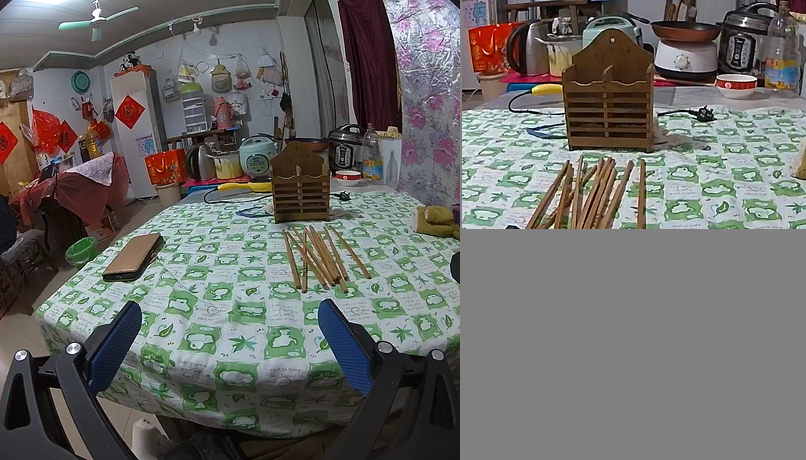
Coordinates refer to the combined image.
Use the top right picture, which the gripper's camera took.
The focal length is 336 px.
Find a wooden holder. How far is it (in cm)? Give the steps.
Position in the image: (607, 101)
Edges: (563, 92), (653, 89)
Apparent size = √((653 − 563)² + (92 − 89)²) = 90 px
True size ≈ 14.7 cm
Depth = focal length × true size / apparent size = 336 × 14.7 / 90 = 54.9 cm
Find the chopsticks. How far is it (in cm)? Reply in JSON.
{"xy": [589, 201], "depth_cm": 37.4}
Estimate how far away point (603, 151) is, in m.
0.55
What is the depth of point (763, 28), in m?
1.06
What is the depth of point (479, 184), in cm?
41.2
